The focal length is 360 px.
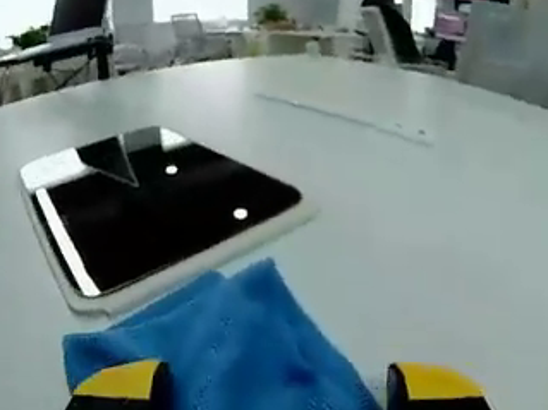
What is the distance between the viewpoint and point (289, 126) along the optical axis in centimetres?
40.5

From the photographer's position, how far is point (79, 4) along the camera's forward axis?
0.786 metres

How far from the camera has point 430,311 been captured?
0.157 meters

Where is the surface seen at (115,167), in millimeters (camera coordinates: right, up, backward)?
(-135, 33, -289)

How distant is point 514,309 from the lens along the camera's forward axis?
153 millimetres

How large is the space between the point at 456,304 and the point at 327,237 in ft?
0.277

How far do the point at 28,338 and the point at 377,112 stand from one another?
18.54 inches

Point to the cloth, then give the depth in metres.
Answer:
[222,386], 0.104 metres

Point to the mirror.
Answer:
[157, 215]

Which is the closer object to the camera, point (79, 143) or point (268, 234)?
point (268, 234)

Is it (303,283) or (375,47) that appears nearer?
(303,283)

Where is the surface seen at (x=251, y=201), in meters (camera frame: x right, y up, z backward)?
(-0.015, 0.002, -0.238)

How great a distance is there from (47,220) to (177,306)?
13.5cm

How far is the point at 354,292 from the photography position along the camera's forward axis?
17.0 cm

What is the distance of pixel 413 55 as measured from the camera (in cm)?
189.2

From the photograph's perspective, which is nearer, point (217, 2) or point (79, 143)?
point (79, 143)

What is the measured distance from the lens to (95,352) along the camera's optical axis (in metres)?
0.116

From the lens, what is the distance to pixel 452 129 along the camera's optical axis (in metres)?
0.435

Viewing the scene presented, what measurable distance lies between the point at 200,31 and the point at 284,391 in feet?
14.618
